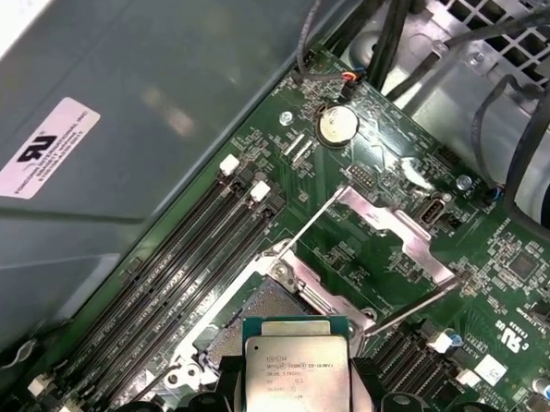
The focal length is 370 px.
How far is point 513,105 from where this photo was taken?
21.3cm

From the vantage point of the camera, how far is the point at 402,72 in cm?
21.8

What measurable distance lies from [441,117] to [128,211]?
17.7 cm

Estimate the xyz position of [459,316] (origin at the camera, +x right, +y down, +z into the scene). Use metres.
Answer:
(0.097, 0.058, 0.192)

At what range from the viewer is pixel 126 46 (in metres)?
0.09

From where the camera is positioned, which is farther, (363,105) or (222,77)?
(363,105)

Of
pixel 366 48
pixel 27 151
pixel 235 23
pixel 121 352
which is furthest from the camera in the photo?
pixel 366 48

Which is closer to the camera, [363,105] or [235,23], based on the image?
[235,23]

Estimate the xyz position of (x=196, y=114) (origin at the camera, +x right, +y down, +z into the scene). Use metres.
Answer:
(-0.032, -0.038, 0.151)

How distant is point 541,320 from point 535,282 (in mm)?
20

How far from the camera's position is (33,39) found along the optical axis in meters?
0.07

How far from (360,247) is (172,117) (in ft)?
0.38

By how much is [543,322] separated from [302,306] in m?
0.13

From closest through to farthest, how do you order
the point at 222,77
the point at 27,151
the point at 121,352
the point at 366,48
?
the point at 27,151 → the point at 222,77 → the point at 121,352 → the point at 366,48

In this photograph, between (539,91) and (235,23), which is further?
(539,91)

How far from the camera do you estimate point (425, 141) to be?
0.20 metres

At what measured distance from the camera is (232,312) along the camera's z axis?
0.19 m

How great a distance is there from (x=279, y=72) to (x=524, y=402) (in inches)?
8.47

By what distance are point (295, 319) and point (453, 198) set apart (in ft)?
0.36

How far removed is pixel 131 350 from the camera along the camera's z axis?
0.19m

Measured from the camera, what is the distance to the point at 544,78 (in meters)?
0.20

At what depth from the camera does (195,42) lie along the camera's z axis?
0.11 metres

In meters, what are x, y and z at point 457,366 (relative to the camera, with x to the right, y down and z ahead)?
(0.089, 0.078, 0.177)
